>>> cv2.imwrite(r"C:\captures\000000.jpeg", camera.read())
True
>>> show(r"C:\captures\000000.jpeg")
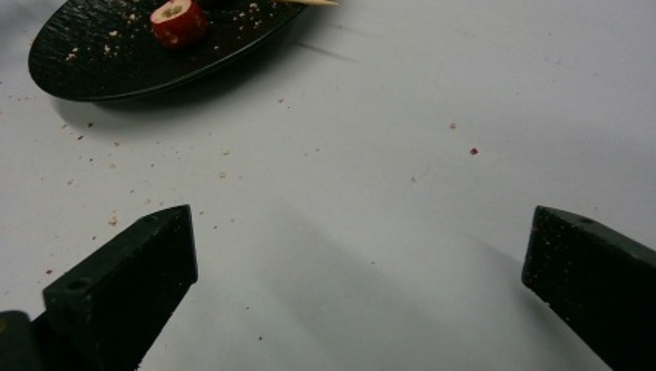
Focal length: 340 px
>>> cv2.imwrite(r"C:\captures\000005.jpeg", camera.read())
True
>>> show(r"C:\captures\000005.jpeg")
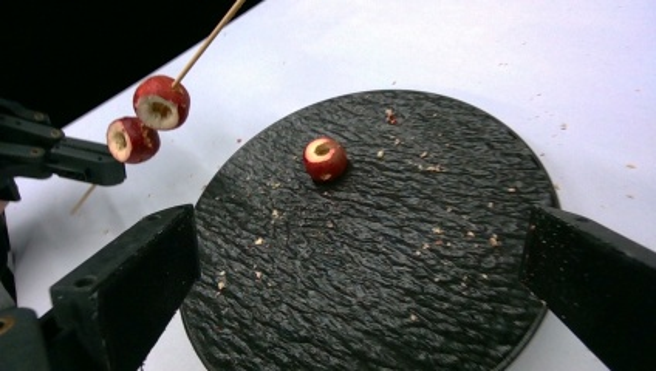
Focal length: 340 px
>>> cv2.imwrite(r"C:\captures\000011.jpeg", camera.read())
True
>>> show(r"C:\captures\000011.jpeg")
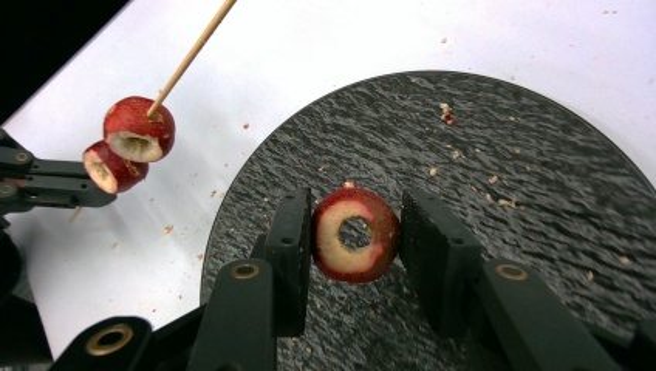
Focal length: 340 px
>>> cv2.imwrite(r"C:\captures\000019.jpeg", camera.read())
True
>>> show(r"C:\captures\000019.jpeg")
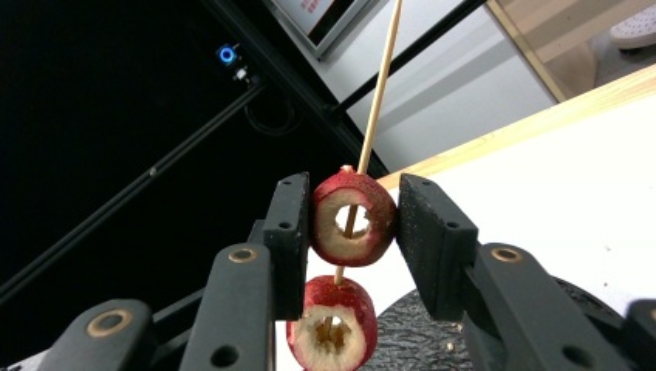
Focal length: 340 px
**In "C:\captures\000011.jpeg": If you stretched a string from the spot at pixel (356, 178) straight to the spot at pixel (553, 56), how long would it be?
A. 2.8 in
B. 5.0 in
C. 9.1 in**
B. 5.0 in

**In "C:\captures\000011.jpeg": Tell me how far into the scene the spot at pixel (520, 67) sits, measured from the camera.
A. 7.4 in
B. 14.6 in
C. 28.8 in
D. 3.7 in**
A. 7.4 in

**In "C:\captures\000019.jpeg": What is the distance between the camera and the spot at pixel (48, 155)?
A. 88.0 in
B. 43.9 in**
B. 43.9 in

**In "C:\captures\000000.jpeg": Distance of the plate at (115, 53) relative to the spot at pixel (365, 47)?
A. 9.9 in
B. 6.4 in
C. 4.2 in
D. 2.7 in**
B. 6.4 in

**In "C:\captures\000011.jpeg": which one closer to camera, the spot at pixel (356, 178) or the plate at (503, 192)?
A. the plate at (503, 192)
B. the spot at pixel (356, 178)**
A. the plate at (503, 192)

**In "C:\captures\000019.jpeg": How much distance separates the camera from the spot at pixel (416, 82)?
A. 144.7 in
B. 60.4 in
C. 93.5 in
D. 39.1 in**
B. 60.4 in

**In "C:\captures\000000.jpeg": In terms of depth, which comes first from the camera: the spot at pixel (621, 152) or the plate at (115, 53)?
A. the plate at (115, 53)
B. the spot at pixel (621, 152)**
B. the spot at pixel (621, 152)

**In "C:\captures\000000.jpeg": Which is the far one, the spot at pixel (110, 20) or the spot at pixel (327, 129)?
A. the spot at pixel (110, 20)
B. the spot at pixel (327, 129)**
A. the spot at pixel (110, 20)

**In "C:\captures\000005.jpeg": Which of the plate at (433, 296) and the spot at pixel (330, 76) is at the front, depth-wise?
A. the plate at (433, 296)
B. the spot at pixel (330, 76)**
A. the plate at (433, 296)

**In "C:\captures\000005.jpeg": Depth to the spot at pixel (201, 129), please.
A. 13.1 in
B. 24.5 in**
A. 13.1 in

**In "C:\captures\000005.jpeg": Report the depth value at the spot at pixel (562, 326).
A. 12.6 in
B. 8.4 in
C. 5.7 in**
C. 5.7 in

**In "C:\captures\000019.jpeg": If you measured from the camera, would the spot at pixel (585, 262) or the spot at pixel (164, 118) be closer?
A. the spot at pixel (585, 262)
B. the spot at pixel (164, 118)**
A. the spot at pixel (585, 262)

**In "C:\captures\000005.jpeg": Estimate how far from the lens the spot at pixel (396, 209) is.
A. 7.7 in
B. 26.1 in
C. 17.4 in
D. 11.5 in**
A. 7.7 in

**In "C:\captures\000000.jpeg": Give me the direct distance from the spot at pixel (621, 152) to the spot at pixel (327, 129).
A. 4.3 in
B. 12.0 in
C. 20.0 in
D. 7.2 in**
A. 4.3 in

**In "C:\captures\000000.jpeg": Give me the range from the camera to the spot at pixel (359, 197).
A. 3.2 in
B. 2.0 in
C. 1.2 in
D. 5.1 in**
D. 5.1 in

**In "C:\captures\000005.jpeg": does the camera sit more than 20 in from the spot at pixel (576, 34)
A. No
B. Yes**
A. No

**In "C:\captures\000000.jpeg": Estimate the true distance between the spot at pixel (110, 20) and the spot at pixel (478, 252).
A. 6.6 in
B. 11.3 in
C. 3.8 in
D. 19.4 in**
B. 11.3 in

